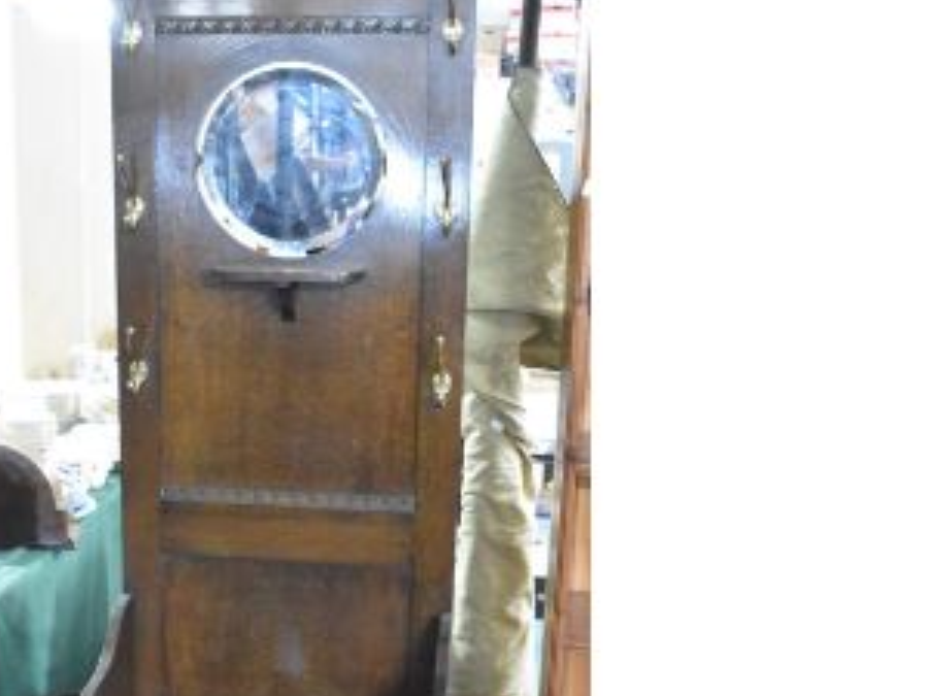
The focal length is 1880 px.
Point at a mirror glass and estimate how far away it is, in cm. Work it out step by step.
Pixel: (289, 159)
Opposite edges: (279, 255), (301, 63)
Size in pixels = √((301 − 279)² + (255 − 63)²) = 193 px
Real size ≈ 33.2 cm
Distance = focal length × real size ÷ size in pixels = 1880 × 33.2 ÷ 193 = 323.4 cm
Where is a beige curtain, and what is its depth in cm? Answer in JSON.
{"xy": [505, 446], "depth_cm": 386.1}
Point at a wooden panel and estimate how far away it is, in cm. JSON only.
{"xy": [143, 332], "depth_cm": 337.5}
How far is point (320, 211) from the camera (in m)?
3.254
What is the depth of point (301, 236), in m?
3.275
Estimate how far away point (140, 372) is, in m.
3.393
